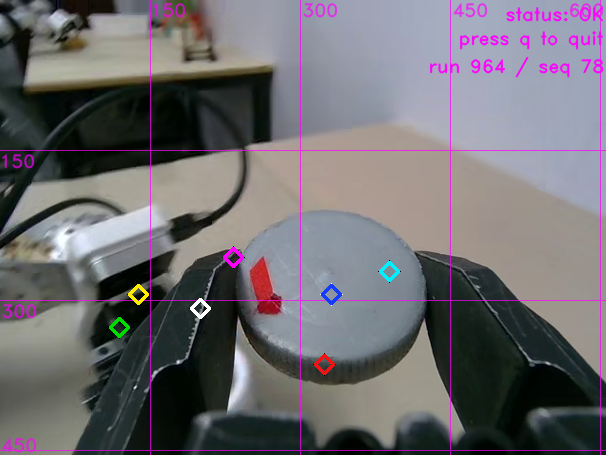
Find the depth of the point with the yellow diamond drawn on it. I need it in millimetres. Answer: 221mm
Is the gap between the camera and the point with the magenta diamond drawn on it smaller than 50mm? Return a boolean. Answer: False
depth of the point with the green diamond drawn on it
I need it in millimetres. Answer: 215mm
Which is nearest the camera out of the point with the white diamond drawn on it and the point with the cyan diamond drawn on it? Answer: The point with the white diamond drawn on it
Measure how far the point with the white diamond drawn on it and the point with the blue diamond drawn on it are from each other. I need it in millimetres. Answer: 31mm
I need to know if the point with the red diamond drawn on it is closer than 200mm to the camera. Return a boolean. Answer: True
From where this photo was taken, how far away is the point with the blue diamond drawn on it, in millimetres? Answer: 87mm
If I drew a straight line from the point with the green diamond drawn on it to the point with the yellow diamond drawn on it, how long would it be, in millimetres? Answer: 21mm
